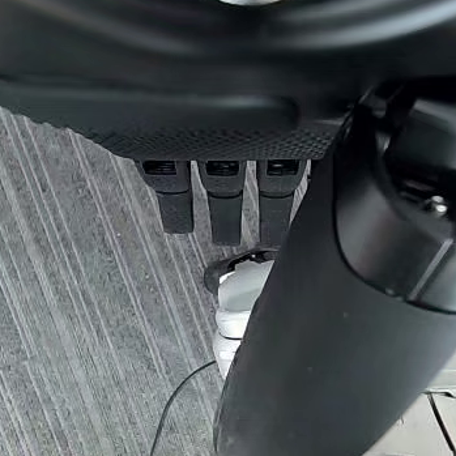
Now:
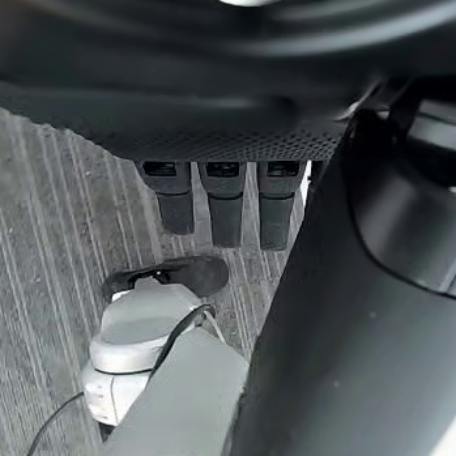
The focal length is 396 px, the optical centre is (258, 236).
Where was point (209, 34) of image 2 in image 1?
on the gripper
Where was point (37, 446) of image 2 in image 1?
[163, 428]
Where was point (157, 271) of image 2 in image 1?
[251, 254]
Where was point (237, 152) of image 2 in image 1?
on the gripper
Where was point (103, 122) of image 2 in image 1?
on the gripper
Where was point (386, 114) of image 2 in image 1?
on the gripper
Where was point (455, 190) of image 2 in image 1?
on the gripper
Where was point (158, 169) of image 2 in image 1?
on the gripper
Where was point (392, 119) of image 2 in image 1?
on the gripper
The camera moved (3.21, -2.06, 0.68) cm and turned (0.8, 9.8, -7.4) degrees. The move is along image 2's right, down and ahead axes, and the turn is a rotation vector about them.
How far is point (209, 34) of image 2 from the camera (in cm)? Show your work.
In image 1: it moves with the camera, so can't triangulate
Estimated depth: about 4.8 cm
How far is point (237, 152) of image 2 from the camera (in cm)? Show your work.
In image 1: it moves with the camera, so can't triangulate
Estimated depth: about 9.0 cm
